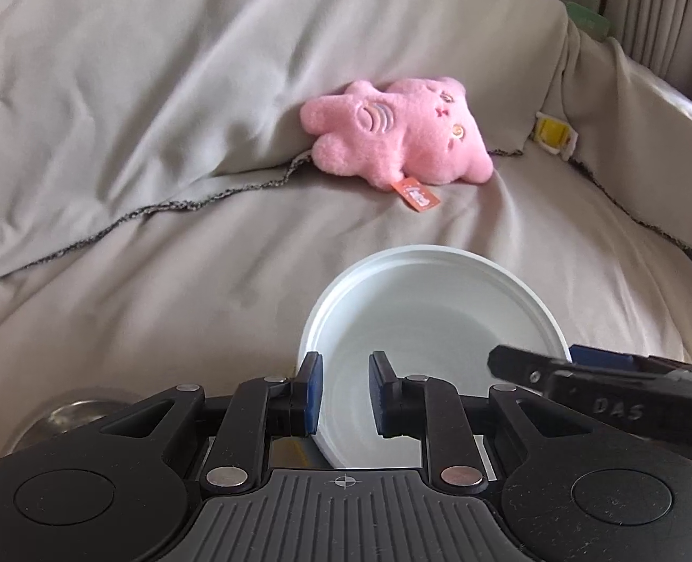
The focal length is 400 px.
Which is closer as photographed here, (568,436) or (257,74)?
(568,436)

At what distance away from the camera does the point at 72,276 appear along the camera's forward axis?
0.320 metres

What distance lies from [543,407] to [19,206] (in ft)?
1.581

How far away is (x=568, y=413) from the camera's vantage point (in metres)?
0.077

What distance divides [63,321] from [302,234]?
0.247m

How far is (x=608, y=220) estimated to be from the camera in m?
0.497

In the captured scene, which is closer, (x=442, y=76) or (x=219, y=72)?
(x=219, y=72)

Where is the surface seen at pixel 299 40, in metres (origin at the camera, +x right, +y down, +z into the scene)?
(-0.051, -0.268, 0.383)

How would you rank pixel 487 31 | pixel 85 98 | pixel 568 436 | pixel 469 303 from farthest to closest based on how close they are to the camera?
pixel 487 31
pixel 85 98
pixel 469 303
pixel 568 436

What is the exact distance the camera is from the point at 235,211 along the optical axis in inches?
15.83

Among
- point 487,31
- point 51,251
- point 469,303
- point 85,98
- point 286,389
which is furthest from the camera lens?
point 487,31

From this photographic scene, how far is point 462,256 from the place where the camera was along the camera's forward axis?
214mm

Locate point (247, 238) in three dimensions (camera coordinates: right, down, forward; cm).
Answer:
(-9.6, -4.1, 38.0)

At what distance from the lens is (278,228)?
393 millimetres

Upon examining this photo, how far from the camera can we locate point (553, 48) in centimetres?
56.0

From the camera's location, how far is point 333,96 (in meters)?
0.427

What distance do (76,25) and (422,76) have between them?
0.436 metres

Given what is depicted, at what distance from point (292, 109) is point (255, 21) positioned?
11.7 centimetres

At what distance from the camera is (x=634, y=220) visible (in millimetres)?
526

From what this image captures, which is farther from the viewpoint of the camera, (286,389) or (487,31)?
(487,31)

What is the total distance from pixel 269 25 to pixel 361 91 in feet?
0.454

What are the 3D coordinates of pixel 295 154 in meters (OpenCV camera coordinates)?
(-0.061, -0.153, 0.462)

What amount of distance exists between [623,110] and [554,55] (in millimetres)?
170
